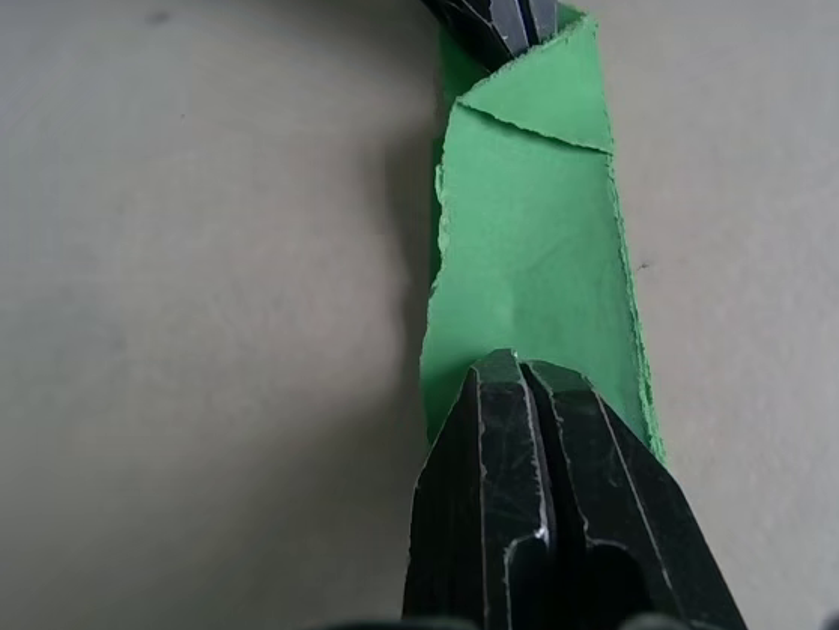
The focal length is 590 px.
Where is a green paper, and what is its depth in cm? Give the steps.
Pixel: (533, 280)
Edge pixels: (436, 261), (623, 232)
Apparent size = √((623 − 436)² + (261 − 232)²) = 189 px
Actual size ≈ 3.9 cm
Distance = focal length × actual size ÷ apparent size = 590 × 3.9 ÷ 189 = 12.2 cm
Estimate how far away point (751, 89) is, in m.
0.14
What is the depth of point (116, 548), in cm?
9.3
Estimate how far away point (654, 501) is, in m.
0.06
